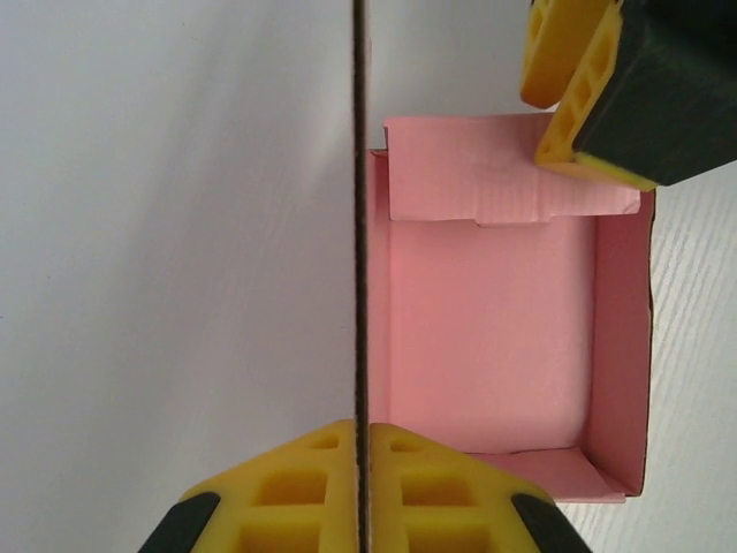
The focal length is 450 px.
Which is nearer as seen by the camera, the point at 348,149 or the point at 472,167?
the point at 472,167

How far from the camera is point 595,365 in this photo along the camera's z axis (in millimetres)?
222

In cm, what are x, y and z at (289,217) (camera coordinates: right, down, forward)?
(-4.1, -3.3, 24.8)

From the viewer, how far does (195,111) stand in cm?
25.9

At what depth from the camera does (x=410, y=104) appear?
0.24 meters

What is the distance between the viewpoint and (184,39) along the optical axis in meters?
0.26

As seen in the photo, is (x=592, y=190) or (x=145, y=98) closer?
(x=592, y=190)

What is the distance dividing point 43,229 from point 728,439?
38.3 centimetres

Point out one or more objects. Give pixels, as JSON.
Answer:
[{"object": "thin upright panel", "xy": [358, 173]}]

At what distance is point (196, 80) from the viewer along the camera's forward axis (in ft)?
0.85

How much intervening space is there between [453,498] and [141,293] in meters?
0.23

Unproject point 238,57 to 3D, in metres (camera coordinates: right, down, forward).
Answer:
(-0.072, -0.126, 0.258)

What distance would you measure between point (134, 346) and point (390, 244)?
15.5 centimetres

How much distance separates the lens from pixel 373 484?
0.07 metres

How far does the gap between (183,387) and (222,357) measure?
0.03 meters

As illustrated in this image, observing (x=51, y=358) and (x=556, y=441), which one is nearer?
(x=556, y=441)

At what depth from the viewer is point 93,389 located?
25.3 cm

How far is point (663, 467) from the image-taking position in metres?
0.22
